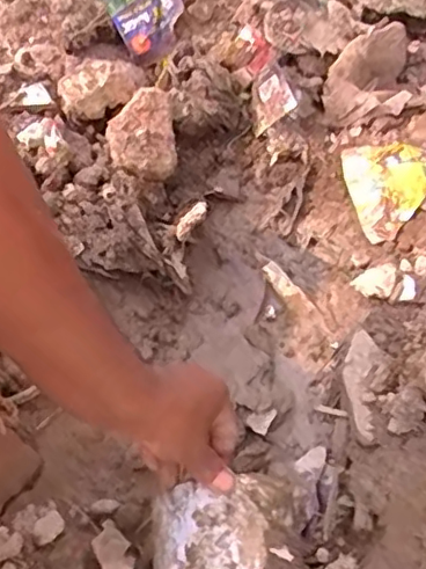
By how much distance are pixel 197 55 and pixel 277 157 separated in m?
0.150

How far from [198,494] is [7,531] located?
0.673 ft

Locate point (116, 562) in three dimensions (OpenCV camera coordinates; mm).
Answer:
(-71, 206, 498)

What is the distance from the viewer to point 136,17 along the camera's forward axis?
0.785 meters

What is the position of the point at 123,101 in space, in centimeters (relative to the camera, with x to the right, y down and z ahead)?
(-10.4, -21.2, 78.8)

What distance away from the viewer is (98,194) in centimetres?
73.1

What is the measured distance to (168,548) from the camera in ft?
1.643

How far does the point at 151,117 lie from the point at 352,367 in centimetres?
35.4

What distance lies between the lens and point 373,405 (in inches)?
24.31

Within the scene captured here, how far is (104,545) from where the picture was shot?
507 mm

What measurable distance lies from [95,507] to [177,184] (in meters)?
0.369

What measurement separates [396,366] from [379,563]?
0.566 ft

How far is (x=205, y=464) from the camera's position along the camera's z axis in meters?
0.501

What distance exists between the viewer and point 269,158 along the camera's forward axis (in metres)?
0.792

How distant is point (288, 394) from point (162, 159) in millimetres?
296

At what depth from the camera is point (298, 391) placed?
0.747 meters

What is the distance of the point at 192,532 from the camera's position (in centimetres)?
49.5

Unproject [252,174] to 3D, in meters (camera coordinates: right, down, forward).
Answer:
(0.048, -0.131, 0.810)
